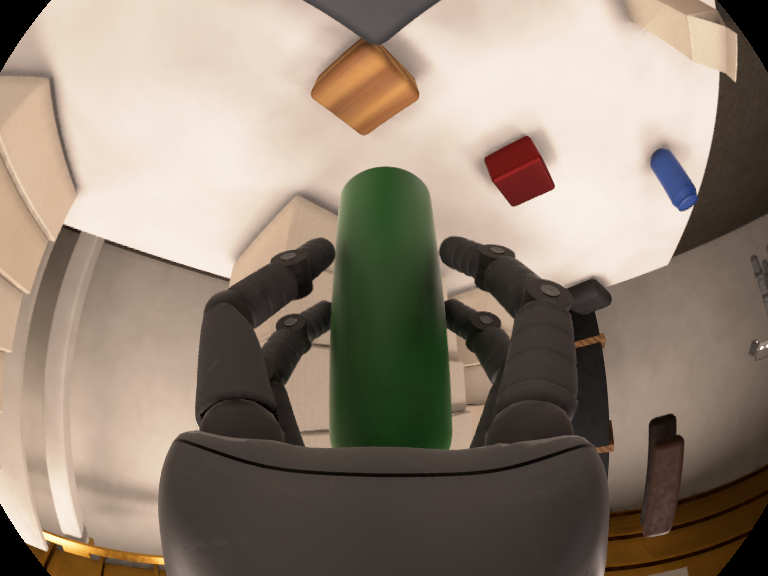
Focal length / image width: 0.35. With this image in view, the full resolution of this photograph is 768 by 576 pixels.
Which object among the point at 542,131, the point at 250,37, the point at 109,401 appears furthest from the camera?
the point at 109,401

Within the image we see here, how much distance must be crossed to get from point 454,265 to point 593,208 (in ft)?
1.974

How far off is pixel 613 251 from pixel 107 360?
145.24 inches

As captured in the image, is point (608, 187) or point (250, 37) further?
point (608, 187)

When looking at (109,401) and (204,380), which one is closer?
(204,380)

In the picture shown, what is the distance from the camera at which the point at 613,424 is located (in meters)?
2.393

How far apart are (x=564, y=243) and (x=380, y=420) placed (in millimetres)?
748

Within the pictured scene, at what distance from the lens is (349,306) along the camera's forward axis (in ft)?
0.376

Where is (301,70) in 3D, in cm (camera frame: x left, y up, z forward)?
(10.1, 26.6, 23.7)

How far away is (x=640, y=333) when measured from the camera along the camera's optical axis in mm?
2466

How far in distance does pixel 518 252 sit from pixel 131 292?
3.265 m

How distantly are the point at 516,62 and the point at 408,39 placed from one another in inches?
5.42

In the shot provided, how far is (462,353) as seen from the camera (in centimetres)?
83.4

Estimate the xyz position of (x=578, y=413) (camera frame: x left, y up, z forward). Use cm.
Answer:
(-110.9, -71.5, 110.8)

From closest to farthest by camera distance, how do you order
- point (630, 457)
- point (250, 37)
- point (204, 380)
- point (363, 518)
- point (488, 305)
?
point (363, 518) → point (204, 380) → point (250, 37) → point (488, 305) → point (630, 457)

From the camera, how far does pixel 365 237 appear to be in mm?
123

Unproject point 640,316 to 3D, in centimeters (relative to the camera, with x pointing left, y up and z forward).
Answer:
(-366.8, -40.8, 251.6)

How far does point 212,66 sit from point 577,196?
0.678m

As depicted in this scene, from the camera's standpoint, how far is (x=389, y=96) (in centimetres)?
23.4

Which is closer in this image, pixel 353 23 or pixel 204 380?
pixel 204 380

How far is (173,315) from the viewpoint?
2.205 meters

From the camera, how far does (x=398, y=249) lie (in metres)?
0.119

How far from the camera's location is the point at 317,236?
0.450m
